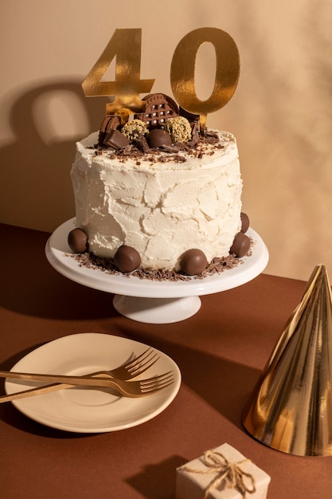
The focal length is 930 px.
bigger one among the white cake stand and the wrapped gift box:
the white cake stand
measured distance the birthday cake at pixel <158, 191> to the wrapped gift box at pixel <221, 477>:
336 millimetres
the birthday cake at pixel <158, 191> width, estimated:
190 millimetres
